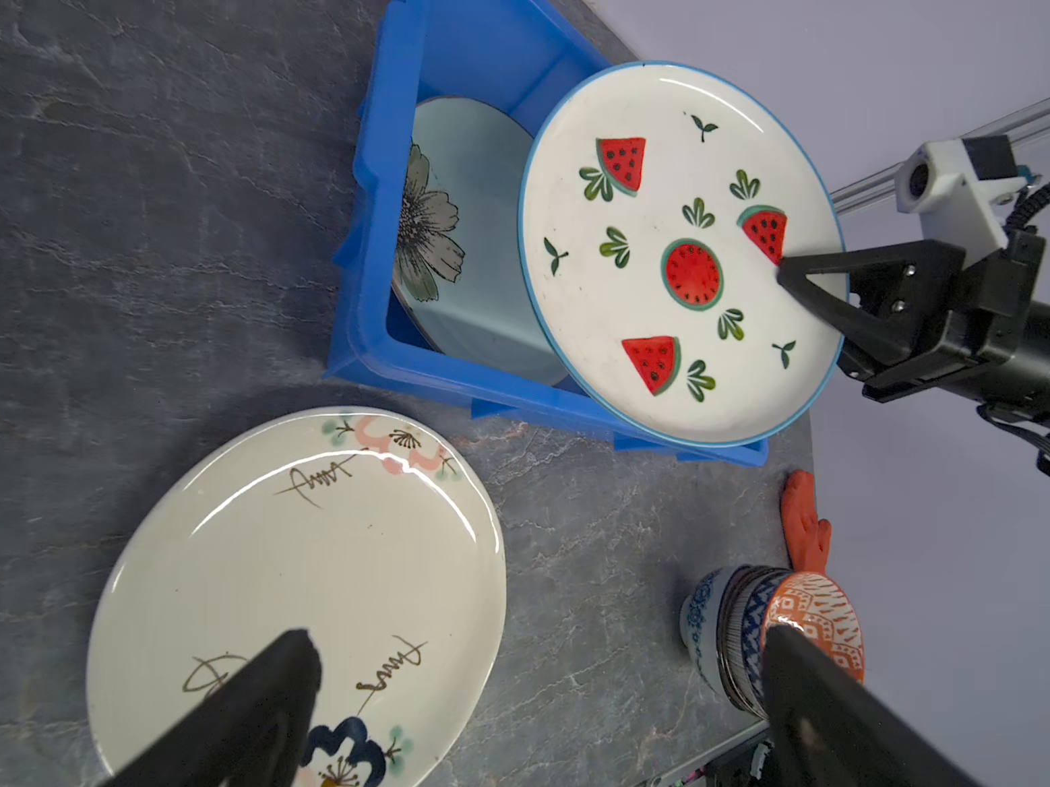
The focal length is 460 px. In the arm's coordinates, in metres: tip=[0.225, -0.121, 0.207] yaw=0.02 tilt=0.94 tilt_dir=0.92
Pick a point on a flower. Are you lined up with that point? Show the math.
Flower: pixel (429, 254)
Spot straight below the gripper: (281, 570)
Error right in the picture ≈ 0.063 m
Error up in the picture ≈ 0.179 m
Picture right, in the arm's axes = (cos(yaw), sin(yaw)) = (cos(0.02), sin(0.02)) = (1.000, 0.020)
Picture up, in the arm's axes = (-sin(yaw), cos(yaw)) = (-0.020, 1.000)
Move = error right * picture right + error up * picture up = 0.063 * (1.000, 0.020) + 0.179 * (-0.020, 1.000) = (0.059, 0.180) m
Target = tip + move = (0.225, -0.121) + (0.059, 0.180) = (0.284, 0.059) m
Length of the move = sqrt(0.059^2 + 0.180^2) = 0.189 m
Lined up (within 0.02 m)? 0.189 >= 0.02, so no
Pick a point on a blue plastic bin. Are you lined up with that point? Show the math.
Blue plastic bin: pixel (497, 52)
Spot straight below the gripper: (281, 570)
Error right in the picture ≈ 0.083 m
Error up in the picture ≈ 0.307 m
Picture right, in the arm's axes = (cos(yaw), sin(yaw)) = (cos(0.02), sin(0.02)) = (1.000, 0.020)
Picture up, in the arm's axes = (-sin(yaw), cos(yaw)) = (-0.020, 1.000)
Move = error right * picture right + error up * picture up = 0.083 * (1.000, 0.020) + 0.307 * (-0.020, 1.000) = (0.077, 0.309) m
Target = tip + move = (0.225, -0.121) + (0.077, 0.309) = (0.302, 0.188) m
Length of the move = sqrt(0.077^2 + 0.309^2) = 0.318 m
Lined up (within 0.02 m)? 0.318 >= 0.02, so no
